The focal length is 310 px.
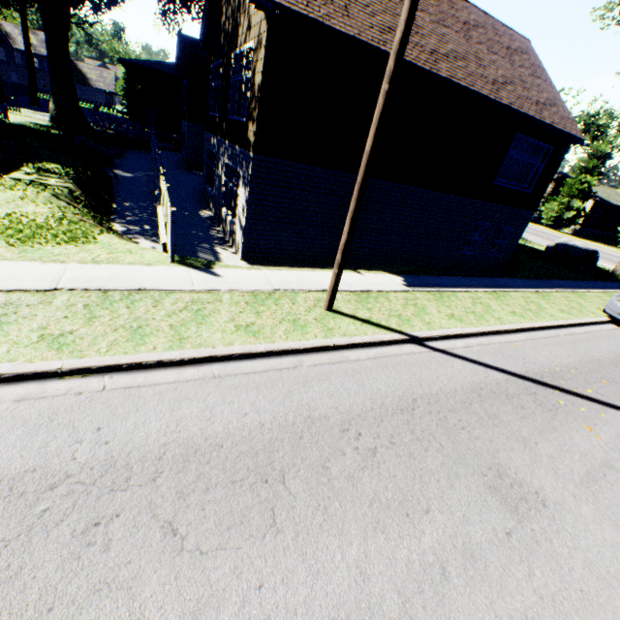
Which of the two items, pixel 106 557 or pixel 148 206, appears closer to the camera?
pixel 106 557

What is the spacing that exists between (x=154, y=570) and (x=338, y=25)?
467 inches

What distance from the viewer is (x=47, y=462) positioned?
2.99 metres

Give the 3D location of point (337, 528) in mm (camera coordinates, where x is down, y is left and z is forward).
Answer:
(2126, -269, 3018)

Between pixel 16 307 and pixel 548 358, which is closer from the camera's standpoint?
pixel 16 307

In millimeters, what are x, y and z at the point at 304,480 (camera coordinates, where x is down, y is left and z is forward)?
(1854, 58, 3381)

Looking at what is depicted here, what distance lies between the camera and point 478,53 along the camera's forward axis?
12602mm

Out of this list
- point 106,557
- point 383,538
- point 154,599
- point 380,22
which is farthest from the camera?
point 380,22

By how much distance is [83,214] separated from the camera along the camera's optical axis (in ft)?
33.4

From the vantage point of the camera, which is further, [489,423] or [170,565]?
[489,423]

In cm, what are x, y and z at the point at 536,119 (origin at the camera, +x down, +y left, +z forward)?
(-791, -939, 1288)

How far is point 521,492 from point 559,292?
11756 millimetres

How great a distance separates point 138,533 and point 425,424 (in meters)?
3.67

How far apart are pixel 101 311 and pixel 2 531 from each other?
10.6ft

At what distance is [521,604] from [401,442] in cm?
175

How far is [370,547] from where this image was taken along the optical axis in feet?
9.61

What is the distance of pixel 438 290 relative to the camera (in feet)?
31.2

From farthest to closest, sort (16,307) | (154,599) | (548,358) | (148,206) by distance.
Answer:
(148,206)
(548,358)
(16,307)
(154,599)

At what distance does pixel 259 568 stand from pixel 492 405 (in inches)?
175

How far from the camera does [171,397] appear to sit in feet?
13.1

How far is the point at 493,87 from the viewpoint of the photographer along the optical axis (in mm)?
12008

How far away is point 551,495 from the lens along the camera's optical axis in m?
3.89

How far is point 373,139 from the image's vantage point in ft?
17.0
